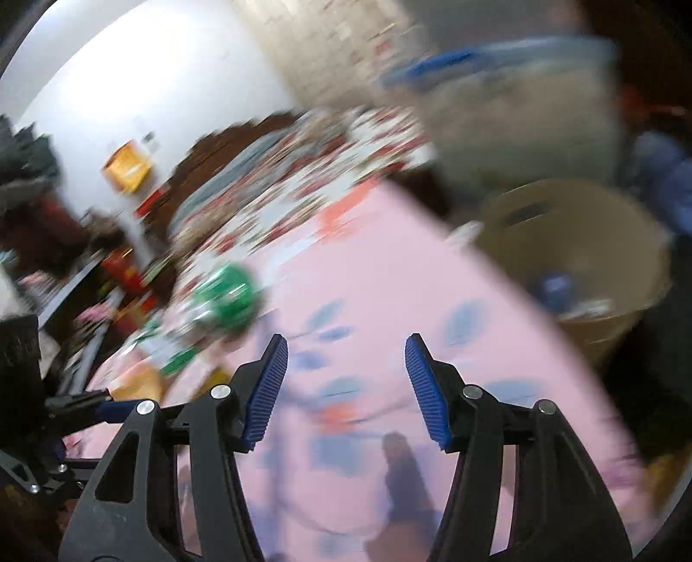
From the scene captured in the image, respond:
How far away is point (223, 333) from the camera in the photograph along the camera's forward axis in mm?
278

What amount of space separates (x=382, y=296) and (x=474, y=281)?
0.266ft

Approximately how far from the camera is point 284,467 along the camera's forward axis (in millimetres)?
147

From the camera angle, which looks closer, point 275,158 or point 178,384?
point 178,384

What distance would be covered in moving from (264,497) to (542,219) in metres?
0.403

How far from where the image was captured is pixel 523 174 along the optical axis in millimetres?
340

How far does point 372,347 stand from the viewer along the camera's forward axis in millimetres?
197

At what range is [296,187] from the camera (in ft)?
3.610

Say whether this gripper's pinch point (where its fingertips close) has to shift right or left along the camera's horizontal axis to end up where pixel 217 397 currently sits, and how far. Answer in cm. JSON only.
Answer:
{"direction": "left", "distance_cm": 4.5}

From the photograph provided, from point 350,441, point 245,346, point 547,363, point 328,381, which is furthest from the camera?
point 245,346

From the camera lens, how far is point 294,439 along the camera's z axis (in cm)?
16.3

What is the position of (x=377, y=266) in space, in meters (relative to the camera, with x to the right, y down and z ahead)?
(0.032, -0.012, 0.272)

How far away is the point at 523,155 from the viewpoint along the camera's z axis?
0.312 meters

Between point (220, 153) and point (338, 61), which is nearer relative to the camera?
point (338, 61)

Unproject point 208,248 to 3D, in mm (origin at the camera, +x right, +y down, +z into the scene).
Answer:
(-653, -137, 1141)

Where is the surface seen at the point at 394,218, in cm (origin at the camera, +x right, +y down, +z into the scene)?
(6.1, -7.5, 32.9)

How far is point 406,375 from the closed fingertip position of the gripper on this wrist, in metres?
0.060

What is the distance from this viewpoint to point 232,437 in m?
0.066

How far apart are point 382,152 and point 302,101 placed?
1.737 metres

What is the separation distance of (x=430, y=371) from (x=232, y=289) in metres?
0.289

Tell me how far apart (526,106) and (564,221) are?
0.166m

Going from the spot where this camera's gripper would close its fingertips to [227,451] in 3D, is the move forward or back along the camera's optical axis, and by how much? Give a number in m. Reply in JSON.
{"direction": "back", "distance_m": 0.073}

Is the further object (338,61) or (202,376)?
(338,61)

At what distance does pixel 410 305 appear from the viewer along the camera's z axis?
0.209 meters

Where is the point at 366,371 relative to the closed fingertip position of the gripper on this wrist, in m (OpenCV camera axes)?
(0.013, 0.031, 0.054)

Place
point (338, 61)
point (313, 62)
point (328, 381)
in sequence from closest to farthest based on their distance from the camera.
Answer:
point (328, 381)
point (338, 61)
point (313, 62)

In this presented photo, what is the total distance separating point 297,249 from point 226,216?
45.31 inches
